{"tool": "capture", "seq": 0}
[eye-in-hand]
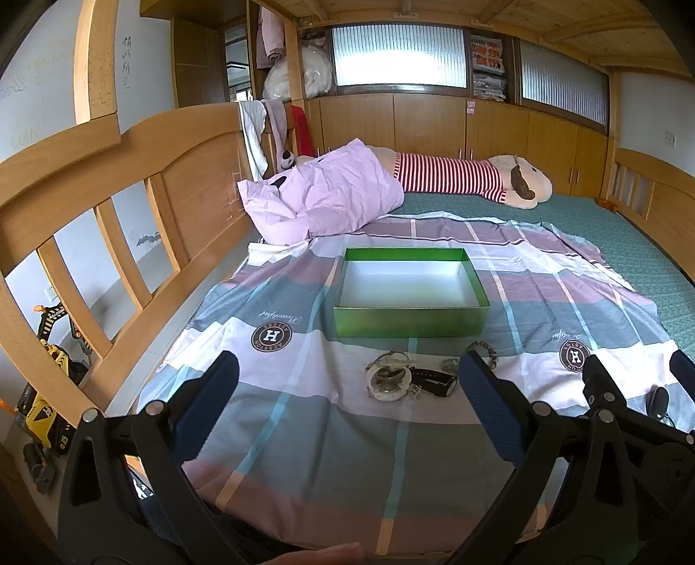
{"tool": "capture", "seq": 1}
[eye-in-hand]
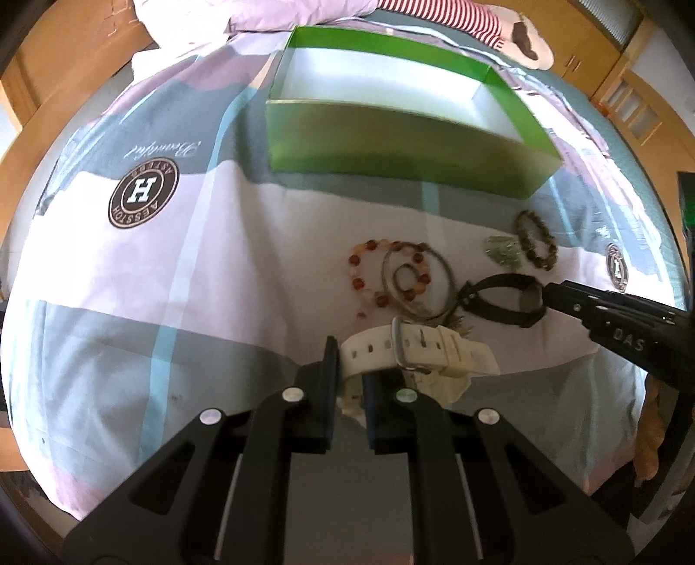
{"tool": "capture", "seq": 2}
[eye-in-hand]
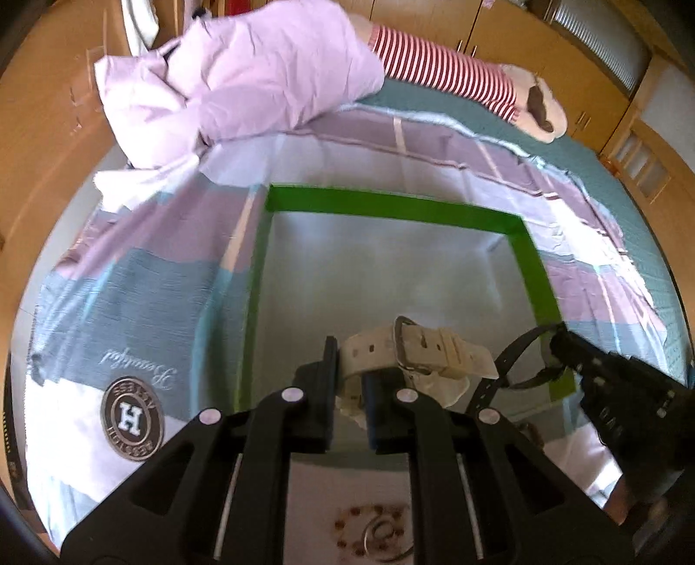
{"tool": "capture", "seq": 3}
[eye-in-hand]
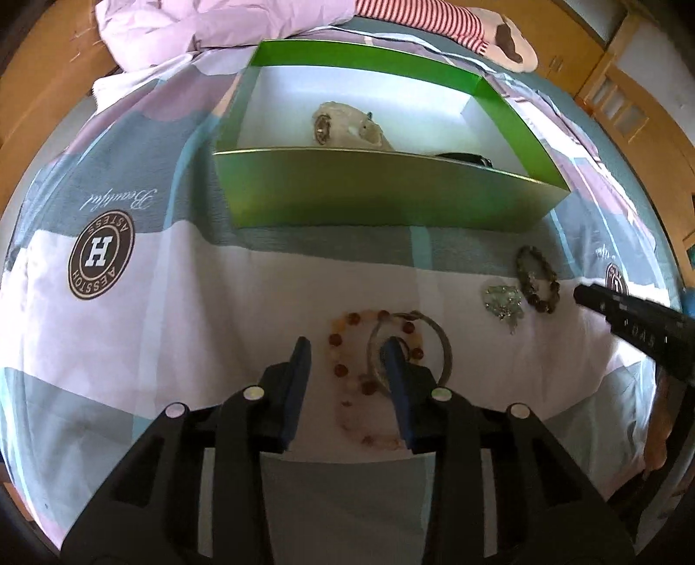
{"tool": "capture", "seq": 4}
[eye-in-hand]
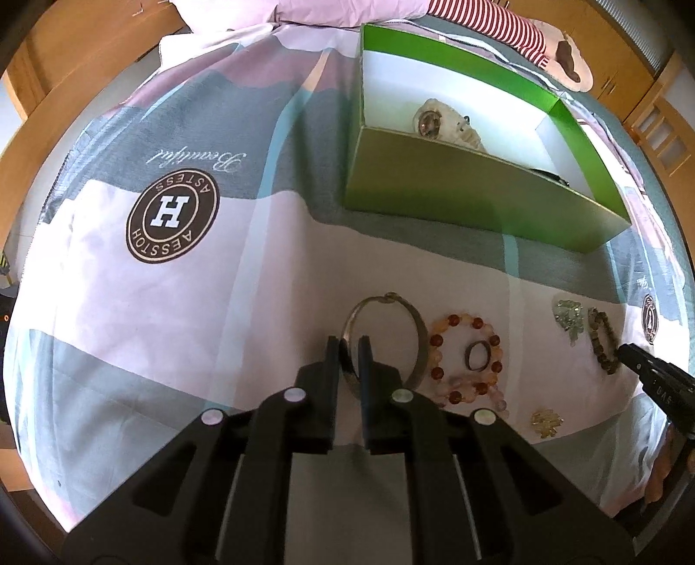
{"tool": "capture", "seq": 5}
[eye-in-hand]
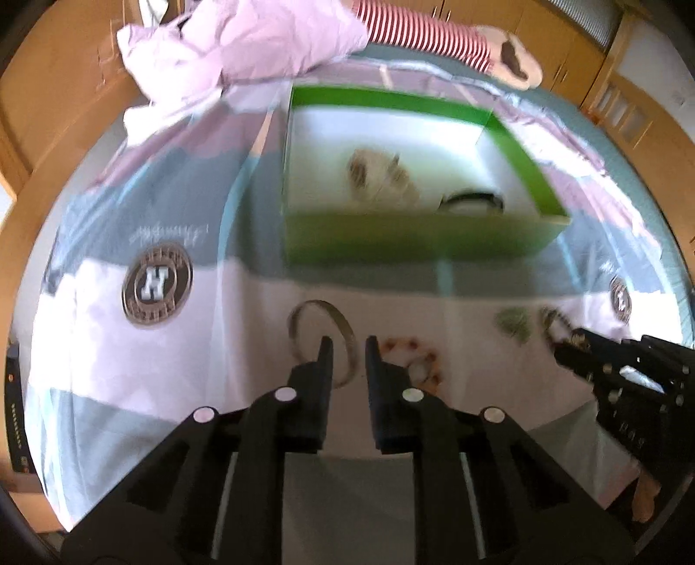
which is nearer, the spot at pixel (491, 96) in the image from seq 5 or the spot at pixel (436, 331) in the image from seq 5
the spot at pixel (436, 331) in the image from seq 5
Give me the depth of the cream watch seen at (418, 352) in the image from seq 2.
approximately 9.4 cm
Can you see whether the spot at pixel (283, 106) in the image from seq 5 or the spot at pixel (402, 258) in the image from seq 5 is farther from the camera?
the spot at pixel (283, 106) in the image from seq 5
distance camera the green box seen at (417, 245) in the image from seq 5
approximately 21.2 cm
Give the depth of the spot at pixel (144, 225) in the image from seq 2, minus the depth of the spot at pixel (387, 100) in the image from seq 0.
-90.8 cm
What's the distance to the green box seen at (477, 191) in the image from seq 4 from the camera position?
approximately 14.8 cm
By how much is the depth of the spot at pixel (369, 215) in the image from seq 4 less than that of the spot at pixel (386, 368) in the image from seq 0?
24.2 cm
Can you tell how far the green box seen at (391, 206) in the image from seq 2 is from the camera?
approximately 24.9 cm
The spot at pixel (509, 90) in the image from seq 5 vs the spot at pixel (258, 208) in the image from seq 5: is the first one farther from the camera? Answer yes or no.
yes
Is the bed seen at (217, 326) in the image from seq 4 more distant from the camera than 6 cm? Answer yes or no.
yes
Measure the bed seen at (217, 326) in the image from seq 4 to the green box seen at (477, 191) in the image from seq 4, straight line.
approximately 17.8 cm
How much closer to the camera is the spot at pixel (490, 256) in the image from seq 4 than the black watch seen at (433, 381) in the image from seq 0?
18.3 cm
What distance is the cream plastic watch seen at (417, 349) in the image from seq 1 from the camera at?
approximately 9.5 cm
